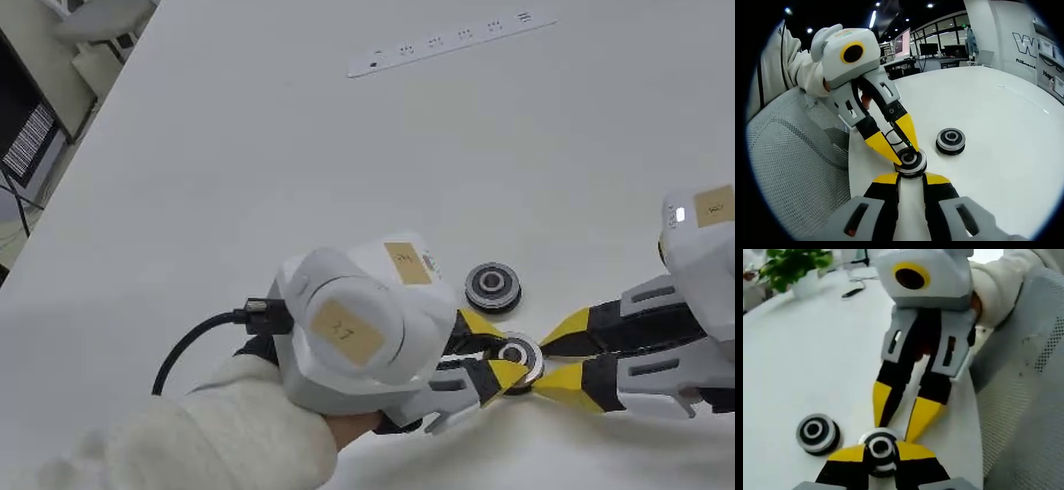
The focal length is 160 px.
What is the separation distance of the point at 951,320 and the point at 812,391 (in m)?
0.18

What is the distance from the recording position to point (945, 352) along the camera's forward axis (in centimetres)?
12.6

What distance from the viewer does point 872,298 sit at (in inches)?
18.96

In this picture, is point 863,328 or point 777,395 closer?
point 777,395

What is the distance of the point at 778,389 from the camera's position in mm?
180

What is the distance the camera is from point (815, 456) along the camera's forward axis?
12.0 centimetres

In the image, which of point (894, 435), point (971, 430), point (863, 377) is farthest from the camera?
point (863, 377)

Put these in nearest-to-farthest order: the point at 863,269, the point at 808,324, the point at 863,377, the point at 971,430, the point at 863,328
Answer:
the point at 971,430
the point at 863,377
the point at 863,328
the point at 808,324
the point at 863,269

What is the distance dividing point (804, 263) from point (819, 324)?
1.290 ft

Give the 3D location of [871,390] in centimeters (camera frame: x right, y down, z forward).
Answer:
(-3.9, 2.6, 19.0)

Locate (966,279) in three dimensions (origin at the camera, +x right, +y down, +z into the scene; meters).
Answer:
(0.048, -0.064, 0.096)

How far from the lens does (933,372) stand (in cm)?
12.6

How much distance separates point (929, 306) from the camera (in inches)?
5.35

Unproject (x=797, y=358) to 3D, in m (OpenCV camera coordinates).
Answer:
(-0.186, -0.020, 0.235)

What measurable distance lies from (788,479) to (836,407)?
101mm

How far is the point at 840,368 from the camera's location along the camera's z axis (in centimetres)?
21.9

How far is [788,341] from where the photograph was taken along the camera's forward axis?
0.916 feet

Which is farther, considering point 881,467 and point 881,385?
point 881,385

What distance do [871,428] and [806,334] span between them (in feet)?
0.91

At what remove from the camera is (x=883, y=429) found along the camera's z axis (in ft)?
0.44

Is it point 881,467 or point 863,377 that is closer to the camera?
point 881,467

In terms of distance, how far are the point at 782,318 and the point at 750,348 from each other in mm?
183

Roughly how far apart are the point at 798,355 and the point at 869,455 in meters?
0.23
